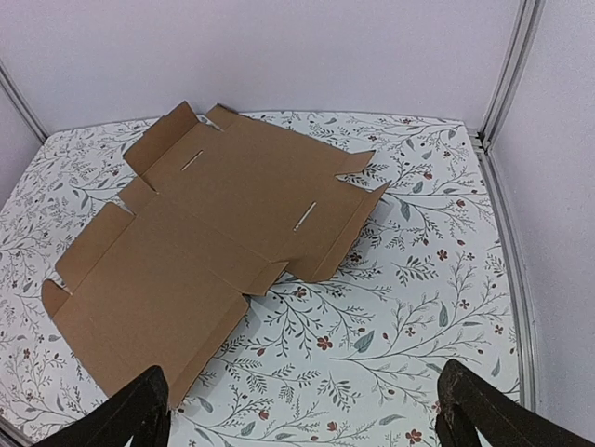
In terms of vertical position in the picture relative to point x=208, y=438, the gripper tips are further up.
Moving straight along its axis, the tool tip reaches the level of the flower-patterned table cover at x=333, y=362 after 7.5 in.
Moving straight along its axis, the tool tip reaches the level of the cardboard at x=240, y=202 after 16.1 in.
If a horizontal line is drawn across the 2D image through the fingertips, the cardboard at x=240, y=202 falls above it.
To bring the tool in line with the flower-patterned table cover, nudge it right.
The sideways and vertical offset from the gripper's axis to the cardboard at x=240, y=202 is 3.7 in left and 3.8 in down.
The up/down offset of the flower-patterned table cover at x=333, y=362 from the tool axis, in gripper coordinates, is 8.5 in down.
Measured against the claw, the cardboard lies left.
